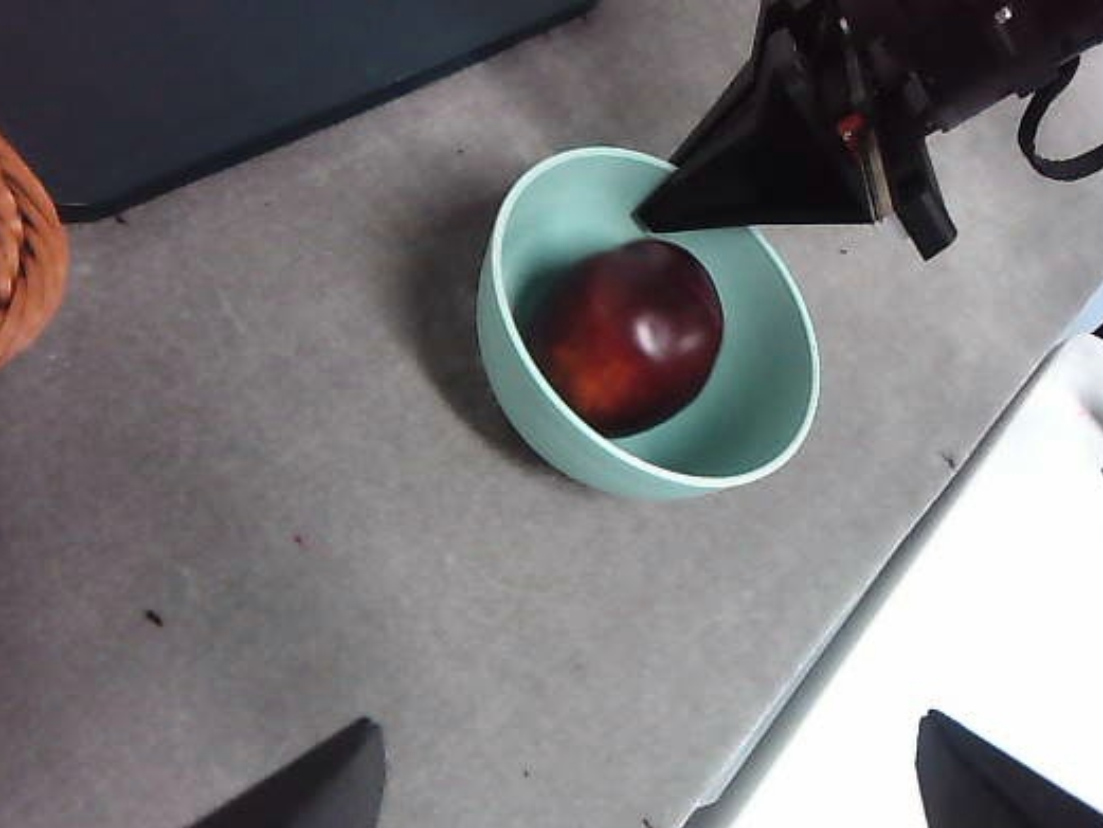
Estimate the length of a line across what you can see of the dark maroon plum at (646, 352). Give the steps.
True span ≈ 5.8 cm
Edges: (579, 262), (687, 406)
Span in pixels = √((687 − 579)² + (406 − 262)²) = 180 px
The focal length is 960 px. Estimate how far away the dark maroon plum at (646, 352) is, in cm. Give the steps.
Depth = focal length × true span ÷ span in pixels = 960 × 5.8 ÷ 180 = 30.9 cm
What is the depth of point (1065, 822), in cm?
9.1
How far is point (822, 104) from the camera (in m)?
0.30
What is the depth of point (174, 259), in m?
0.29
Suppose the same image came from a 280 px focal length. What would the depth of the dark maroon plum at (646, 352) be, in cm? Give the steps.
Depth = focal length × true span ÷ span in pixels = 280 × 5.8 ÷ 180 = 9.0 cm
